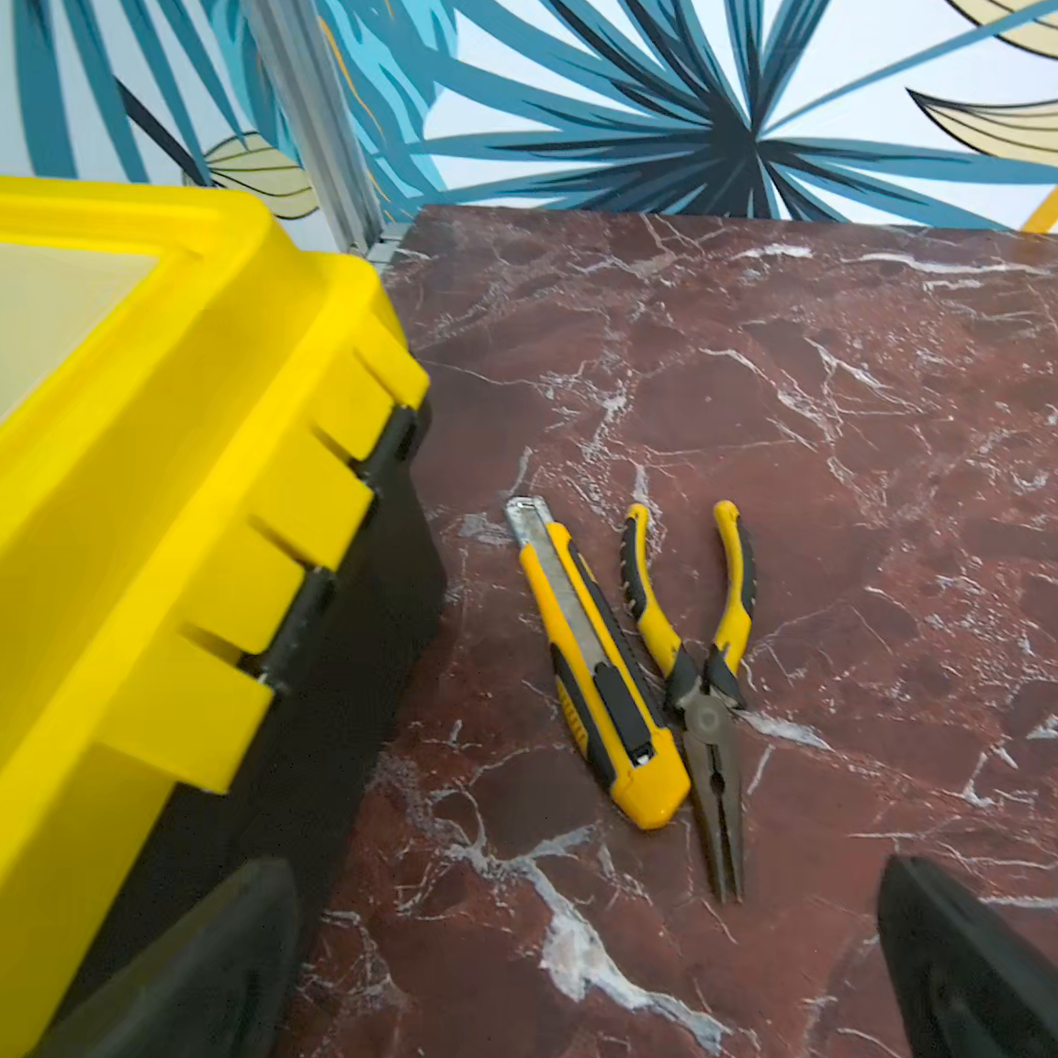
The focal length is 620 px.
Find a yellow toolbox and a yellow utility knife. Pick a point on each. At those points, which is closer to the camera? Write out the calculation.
Yellow toolbox: pixel (68, 416), depth ~ 12.2 cm
Yellow utility knife: pixel (607, 703), depth ~ 24.7 cm
Depths: 12.2 < 24.7
Closer to the camera: yellow toolbox
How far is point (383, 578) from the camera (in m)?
0.229
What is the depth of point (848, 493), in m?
0.320
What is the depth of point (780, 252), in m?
0.438
